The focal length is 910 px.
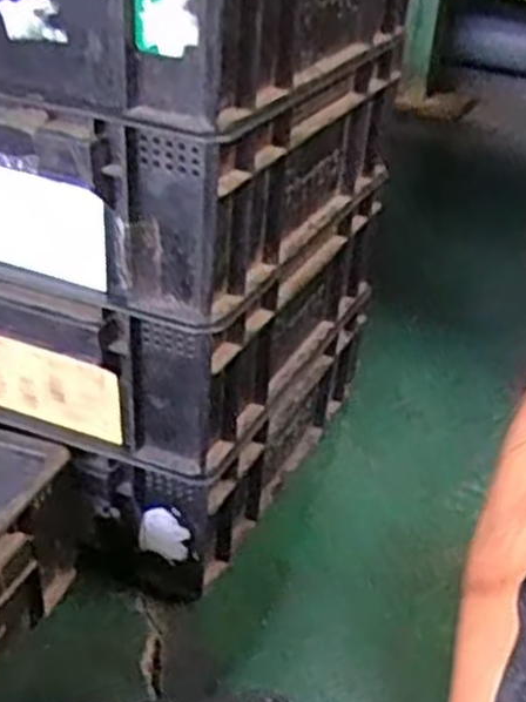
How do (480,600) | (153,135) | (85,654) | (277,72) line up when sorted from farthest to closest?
(85,654)
(277,72)
(153,135)
(480,600)

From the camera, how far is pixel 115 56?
485 millimetres

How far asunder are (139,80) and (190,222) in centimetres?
7.5

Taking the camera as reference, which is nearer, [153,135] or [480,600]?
[480,600]

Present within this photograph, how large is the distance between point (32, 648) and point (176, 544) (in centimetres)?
11.8

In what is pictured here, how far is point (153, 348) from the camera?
55.5 centimetres

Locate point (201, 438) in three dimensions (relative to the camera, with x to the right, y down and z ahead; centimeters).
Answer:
(-3.8, 5.5, 56.7)

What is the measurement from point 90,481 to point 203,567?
10.3 cm

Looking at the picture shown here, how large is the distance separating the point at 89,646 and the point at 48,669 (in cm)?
3.0

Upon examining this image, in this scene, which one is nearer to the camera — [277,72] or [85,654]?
[277,72]

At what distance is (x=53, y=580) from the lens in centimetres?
63.3

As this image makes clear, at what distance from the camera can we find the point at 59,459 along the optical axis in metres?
0.594

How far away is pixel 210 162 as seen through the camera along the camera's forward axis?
0.478 m

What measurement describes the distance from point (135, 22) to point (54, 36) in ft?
0.156

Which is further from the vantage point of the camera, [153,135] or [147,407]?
[147,407]

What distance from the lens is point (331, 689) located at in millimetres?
578

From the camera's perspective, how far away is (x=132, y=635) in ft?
2.036

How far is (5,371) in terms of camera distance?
616 mm

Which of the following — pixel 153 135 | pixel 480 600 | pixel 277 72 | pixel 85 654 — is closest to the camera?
pixel 480 600

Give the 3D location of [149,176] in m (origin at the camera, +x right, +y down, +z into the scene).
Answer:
(-0.060, -0.092, 0.511)

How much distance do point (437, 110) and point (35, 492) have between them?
1.420 meters

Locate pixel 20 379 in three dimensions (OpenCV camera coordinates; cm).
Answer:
(-15.8, 2.1, 61.5)

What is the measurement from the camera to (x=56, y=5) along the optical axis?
48.2cm
